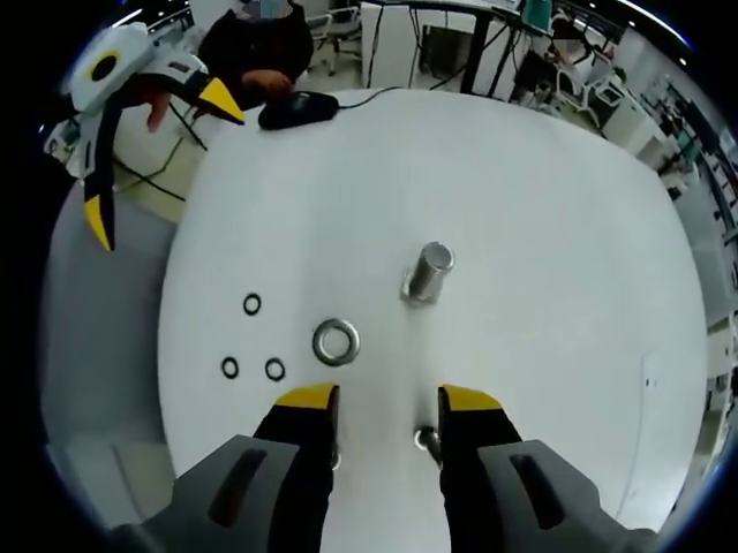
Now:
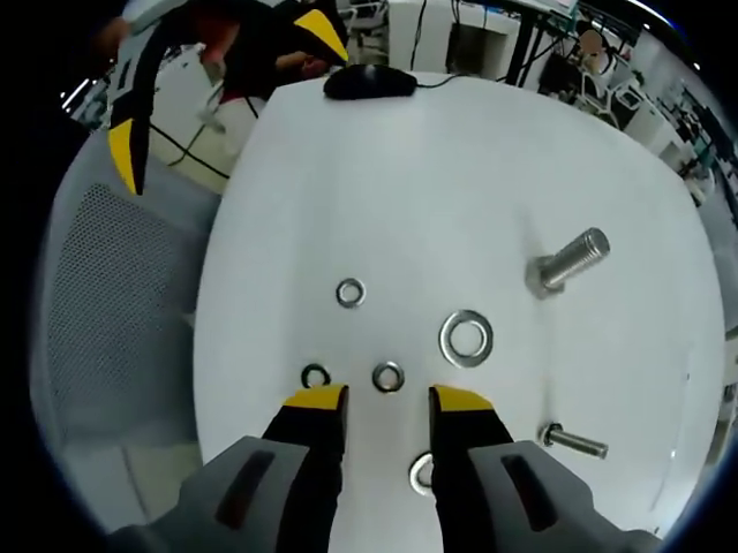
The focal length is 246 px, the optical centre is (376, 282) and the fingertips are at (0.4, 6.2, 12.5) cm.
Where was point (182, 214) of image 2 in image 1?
[148, 243]
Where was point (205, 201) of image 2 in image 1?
[165, 229]
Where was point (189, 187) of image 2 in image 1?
[151, 219]
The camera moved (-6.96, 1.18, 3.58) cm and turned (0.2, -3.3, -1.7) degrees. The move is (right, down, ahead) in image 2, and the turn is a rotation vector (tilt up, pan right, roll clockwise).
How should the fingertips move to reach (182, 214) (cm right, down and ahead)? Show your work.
Same point in image 1: (148, 243)
Lens distortion: noticeable, but triangulation still works here
Without the rotation = (148, 243) rotated by (-0.2, 3.3, 1.7) degrees = (174, 240)
Disparity in y = 240 − 214 = 26 px
Pixels from centre = 240 − 282 = -42 px
Depth = (focal length × move down − pixels from centre × move ahead) ÷ disparity = (246 × 1.18 − (-42) × 3.58) ÷ 26 = (290.28 − (-150.36)) ÷ 26 = 440.64 ÷ 26 = 16.9 cm
Right of the camera ≈ -18.1 cm
Down from the camera ≈ -6.3 cm
Offset = (right, down, depth) − fingertips = (-18.1, -6.3, 16.9) − (0.4, 6.2, 12.5) = (-18.5, -12.5, 4.4) cm
Between the fingers? no
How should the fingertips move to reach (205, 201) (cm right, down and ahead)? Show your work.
Same point in image 1: (165, 229)
Lens distortion: noticeable, but triangulation still works here
Without the rotation = (165, 229) rotated by (-0.2, 3.3, 1.7) degrees = (190, 227)
Disparity in y = 227 − 201 = 26 px
Pixels from centre = 227 − 282 = -55 px
Depth = (focal length × move down − pixels from centre × move ahead) ÷ disparity = (246 × 1.18 − (-55) × 3.58) ÷ 26 = (290.28 − (-196.9)) ÷ 26 = 487.18 ÷ 26 = 18.7 cm
Right of the camera ≈ -16.7 cm
Down from the camera ≈ -7.9 cm
Offset = (right, down, depth) − fingertips = (-16.7, -7.9, 18.7) − (0.4, 6.2, 12.5) = (-17.1, -14.1, 6.2) cm
Between the fingers? no
